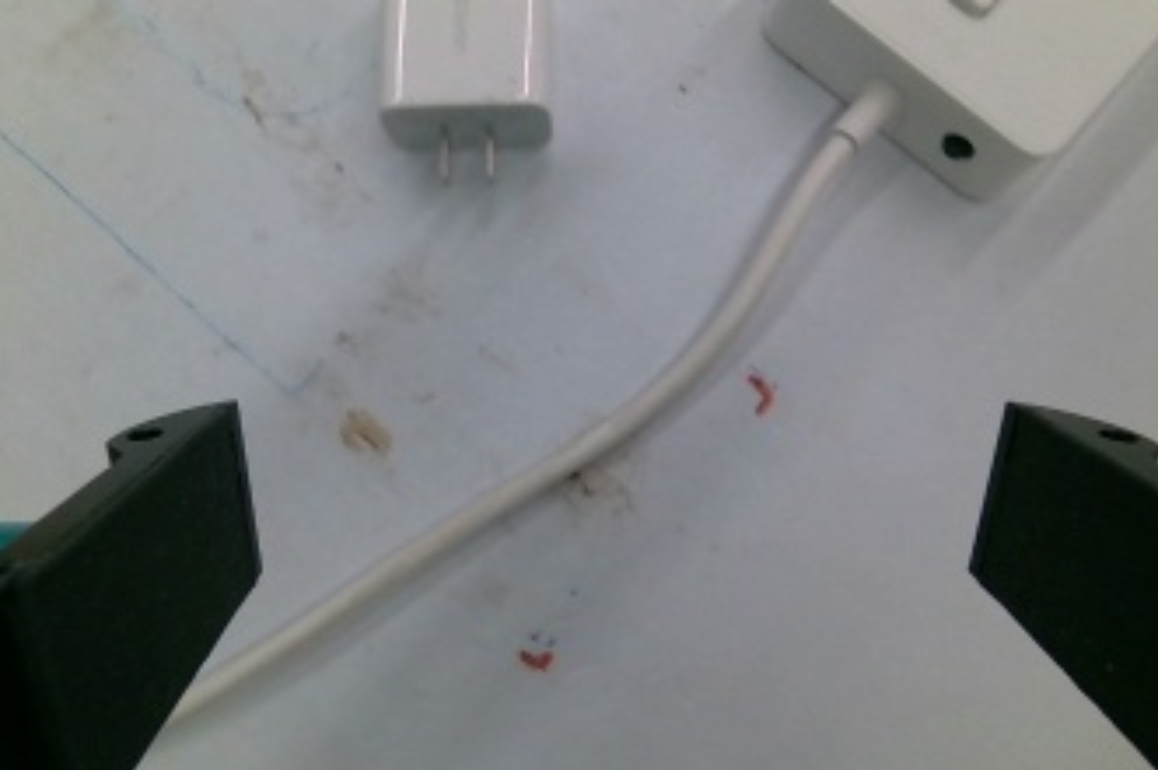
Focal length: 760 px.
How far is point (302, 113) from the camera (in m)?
0.23
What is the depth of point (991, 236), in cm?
21.7
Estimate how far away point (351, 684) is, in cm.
21.1
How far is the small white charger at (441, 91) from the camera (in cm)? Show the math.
True size ≈ 4.5 cm
Edges: (379, 91), (551, 91)
Apparent size = 551 - 379 = 172 px
Distance from the camera = focal length · true size / apparent size = 760 · 4.5 / 172 = 19.9 cm
